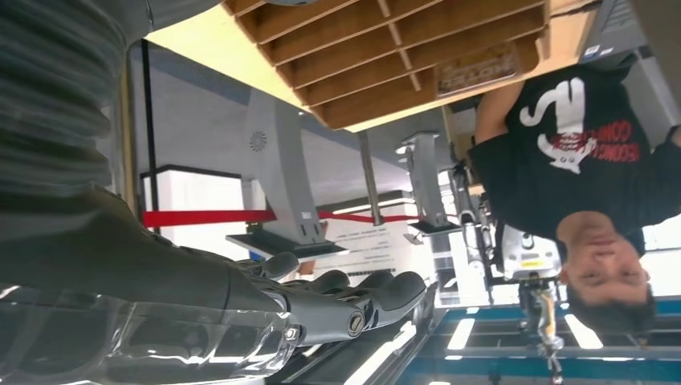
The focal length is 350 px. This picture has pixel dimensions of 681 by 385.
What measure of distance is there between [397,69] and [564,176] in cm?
83.6

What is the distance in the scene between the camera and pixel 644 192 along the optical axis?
2.737 ft

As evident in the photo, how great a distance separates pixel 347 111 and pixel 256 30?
11.1 centimetres

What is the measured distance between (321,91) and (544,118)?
87.1 cm

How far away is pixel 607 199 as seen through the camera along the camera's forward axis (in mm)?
869

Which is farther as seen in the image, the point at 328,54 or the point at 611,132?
the point at 611,132

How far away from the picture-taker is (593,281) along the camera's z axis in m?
0.784

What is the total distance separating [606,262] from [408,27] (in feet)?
2.628

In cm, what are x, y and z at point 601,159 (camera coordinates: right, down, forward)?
(67.1, -9.8, 87.8)

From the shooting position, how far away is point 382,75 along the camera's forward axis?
0.298 m

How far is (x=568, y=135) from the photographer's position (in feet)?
3.015

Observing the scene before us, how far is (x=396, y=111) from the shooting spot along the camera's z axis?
1.044 ft

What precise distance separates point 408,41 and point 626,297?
822mm

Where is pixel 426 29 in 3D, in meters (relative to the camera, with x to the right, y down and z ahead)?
(0.065, -0.126, 0.257)

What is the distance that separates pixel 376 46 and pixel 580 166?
871 millimetres

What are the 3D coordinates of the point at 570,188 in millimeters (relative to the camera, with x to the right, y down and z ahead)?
(613, -24, 909)

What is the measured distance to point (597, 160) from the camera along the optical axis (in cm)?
88.2

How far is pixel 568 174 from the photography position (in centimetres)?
91.2

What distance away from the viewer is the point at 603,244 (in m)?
0.792
